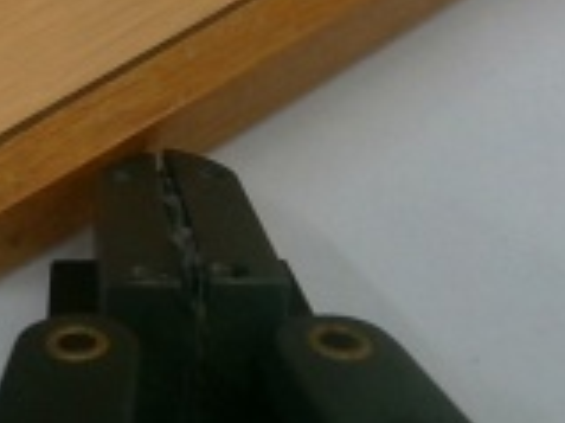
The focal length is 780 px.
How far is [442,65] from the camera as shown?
0.137 m

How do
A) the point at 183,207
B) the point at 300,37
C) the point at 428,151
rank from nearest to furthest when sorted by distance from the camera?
the point at 183,207
the point at 300,37
the point at 428,151

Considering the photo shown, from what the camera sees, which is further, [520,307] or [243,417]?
[520,307]

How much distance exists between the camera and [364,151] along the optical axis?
128mm

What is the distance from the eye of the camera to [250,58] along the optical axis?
0.106m

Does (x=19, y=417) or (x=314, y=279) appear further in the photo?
(x=314, y=279)

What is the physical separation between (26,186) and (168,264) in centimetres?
3.0

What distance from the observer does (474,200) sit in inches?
5.02

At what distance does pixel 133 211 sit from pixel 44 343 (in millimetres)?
19

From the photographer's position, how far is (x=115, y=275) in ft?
0.233

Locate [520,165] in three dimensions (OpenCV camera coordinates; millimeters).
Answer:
(35, -7, 131)

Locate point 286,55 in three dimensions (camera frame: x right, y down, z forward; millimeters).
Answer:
(0, -22, 110)

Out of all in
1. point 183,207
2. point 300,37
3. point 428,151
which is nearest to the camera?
point 183,207

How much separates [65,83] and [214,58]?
21 mm

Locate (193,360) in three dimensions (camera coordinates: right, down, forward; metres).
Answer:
(-0.008, 0.014, 0.073)

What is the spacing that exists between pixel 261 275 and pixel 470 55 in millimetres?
79

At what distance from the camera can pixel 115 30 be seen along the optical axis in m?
0.104

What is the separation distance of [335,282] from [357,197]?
0.047ft

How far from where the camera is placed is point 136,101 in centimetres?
10.1

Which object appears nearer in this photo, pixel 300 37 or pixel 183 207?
pixel 183 207

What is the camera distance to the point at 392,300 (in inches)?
4.68

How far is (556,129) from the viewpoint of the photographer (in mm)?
135

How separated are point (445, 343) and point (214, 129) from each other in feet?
0.145
